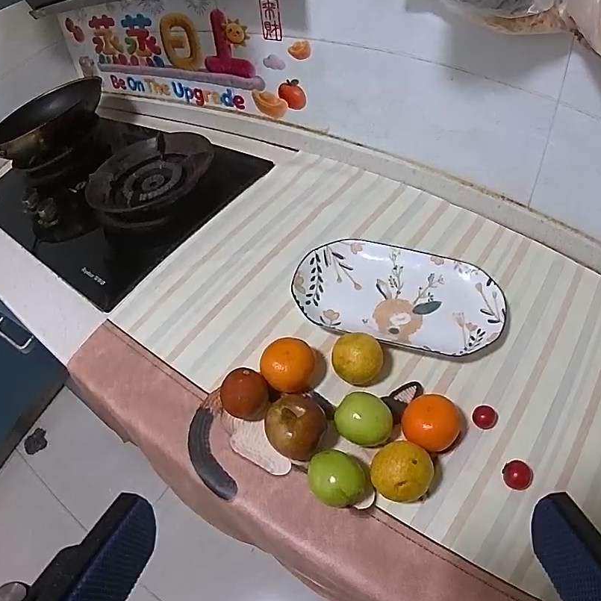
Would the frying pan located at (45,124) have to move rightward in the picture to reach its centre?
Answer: yes
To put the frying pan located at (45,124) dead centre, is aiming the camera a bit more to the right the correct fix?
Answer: no
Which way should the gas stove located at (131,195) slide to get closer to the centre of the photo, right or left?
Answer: right
